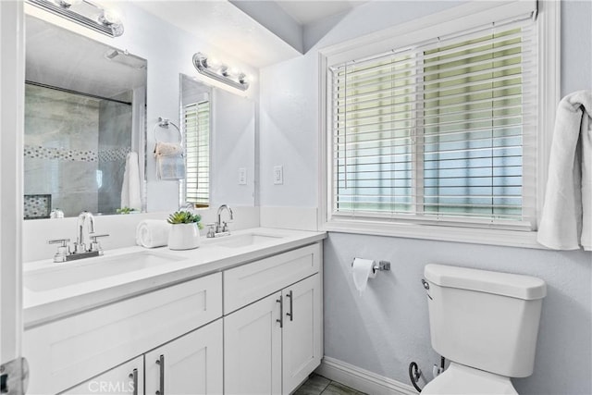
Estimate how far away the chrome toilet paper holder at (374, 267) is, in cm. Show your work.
Opposite edges: (351, 264), (390, 267)
Actual span: about 22.2 cm
Span in pixels = sqrt((390 - 351)^2 + (267 - 264)^2) = 39 px
Focal length: about 310 px
Depth = focal length * actual span / span in pixels = 310 * 22.2 / 39 = 176.5 cm
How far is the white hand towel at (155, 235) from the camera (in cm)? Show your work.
Opposite edges: (135, 233), (168, 233)
Actual span: about 15.2 cm
Span in pixels = 168 - 135 = 33 px
Depth = focal length * actual span / span in pixels = 310 * 15.2 / 33 = 142.8 cm
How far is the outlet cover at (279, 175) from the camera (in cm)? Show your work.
Opposite edges: (278, 165), (278, 185)
Actual span: about 13.6 cm
Span in pixels = 185 - 165 = 20 px
Depth = focal length * actual span / span in pixels = 310 * 13.6 / 20 = 210.8 cm
